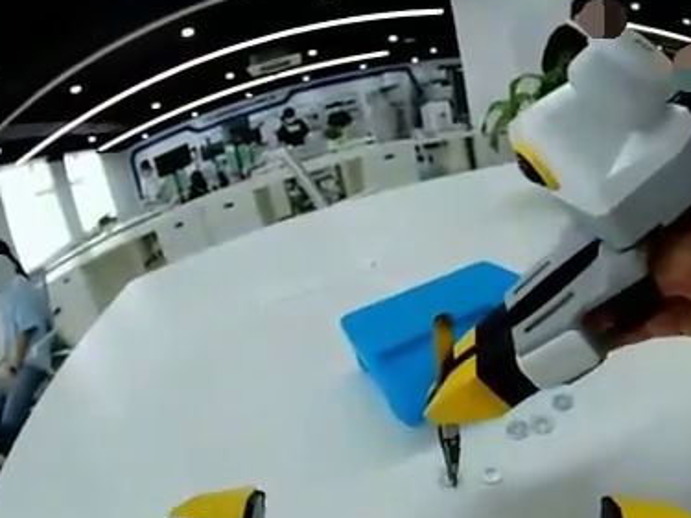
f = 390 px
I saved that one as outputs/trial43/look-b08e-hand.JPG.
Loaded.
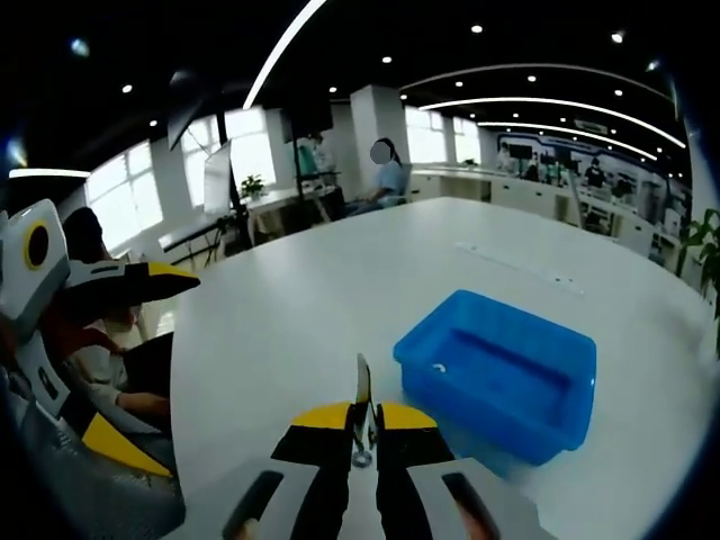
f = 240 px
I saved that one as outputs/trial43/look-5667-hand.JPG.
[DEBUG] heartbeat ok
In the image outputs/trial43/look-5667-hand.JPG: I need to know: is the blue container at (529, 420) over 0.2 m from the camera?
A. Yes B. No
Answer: B.
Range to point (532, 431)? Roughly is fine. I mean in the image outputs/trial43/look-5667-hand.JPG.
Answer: 0.1 m
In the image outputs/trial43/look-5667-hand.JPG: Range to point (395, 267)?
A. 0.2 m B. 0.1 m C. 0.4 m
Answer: C.
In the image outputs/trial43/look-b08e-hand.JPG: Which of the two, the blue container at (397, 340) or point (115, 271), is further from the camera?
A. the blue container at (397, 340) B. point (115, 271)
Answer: B.
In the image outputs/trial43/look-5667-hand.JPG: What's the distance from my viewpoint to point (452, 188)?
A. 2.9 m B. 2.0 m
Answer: A.
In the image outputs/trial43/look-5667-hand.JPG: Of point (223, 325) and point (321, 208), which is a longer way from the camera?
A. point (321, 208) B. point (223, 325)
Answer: A.
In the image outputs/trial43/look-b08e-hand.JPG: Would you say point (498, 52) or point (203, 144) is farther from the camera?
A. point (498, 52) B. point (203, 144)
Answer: B.
